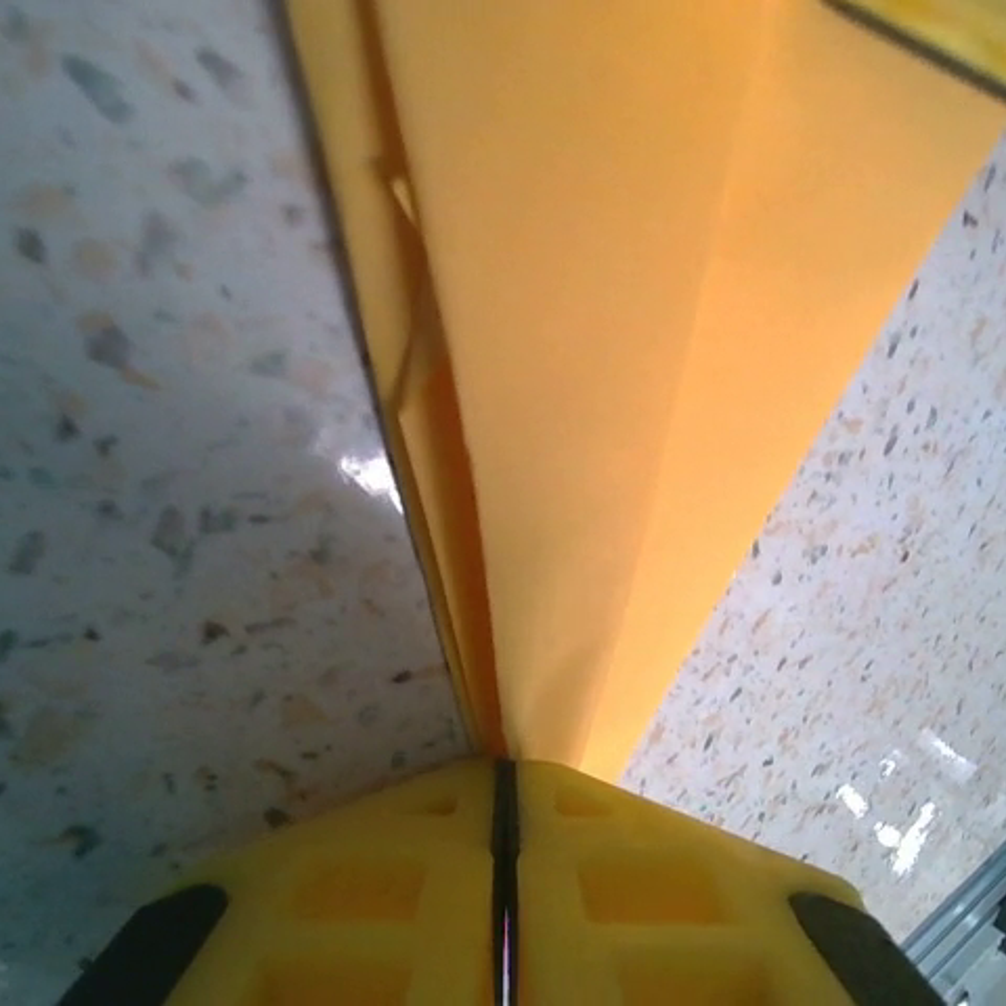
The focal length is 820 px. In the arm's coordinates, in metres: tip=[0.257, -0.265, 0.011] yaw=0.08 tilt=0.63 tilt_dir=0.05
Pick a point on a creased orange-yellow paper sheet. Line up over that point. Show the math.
Creased orange-yellow paper sheet: pixel (642, 221)
Where the gripper would land: (493, 788)
Gap right in the image ≈ 0.014 m
Gap up in the image ≈ 0.062 m
Image right, in the arm's axes = (cos(yaw), sin(yaw)) = (cos(0.08), sin(0.08)) = (0.997, 0.080)
Image up, in the arm's axes = (-sin(yaw), cos(yaw)) = (-0.080, 0.997)
Move = gap right * image right + gap up * image up = 0.014 * (0.997, 0.080) + 0.062 * (-0.080, 0.997) = (0.009, 0.063) m
Target = tip + move = (0.257, -0.265) + (0.009, 0.063) = (0.266, -0.202) m
Distance to move = sqrt(0.009^2 + 0.063^2) = 0.064 m
Lined up to begin with (within 0.02 m)? 0.064 >= 0.02, so no
